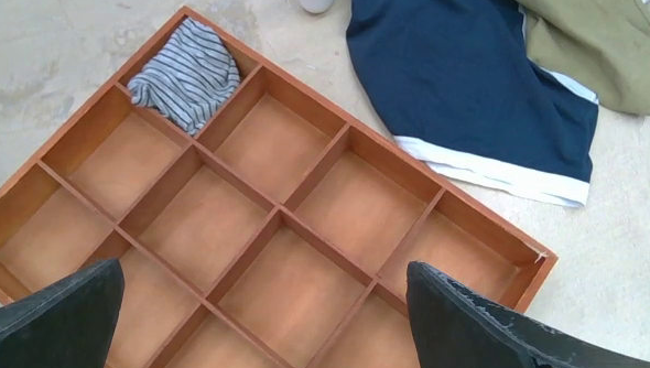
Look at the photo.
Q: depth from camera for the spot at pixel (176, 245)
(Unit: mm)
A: 370 mm.
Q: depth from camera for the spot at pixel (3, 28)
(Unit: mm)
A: 432 mm.
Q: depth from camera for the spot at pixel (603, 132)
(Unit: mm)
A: 422 mm.
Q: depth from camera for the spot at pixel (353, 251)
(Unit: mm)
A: 378 mm.
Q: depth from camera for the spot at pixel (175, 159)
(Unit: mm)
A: 345 mm.
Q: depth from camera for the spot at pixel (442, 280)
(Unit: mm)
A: 121 mm.
